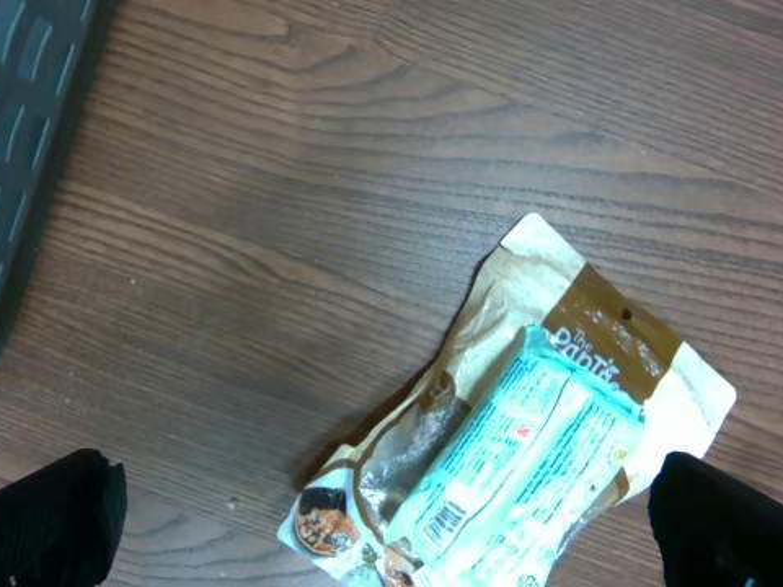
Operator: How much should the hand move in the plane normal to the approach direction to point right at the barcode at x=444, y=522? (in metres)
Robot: right: 0.037, down: 0.139
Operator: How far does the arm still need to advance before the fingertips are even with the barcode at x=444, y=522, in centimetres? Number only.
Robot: 11.0
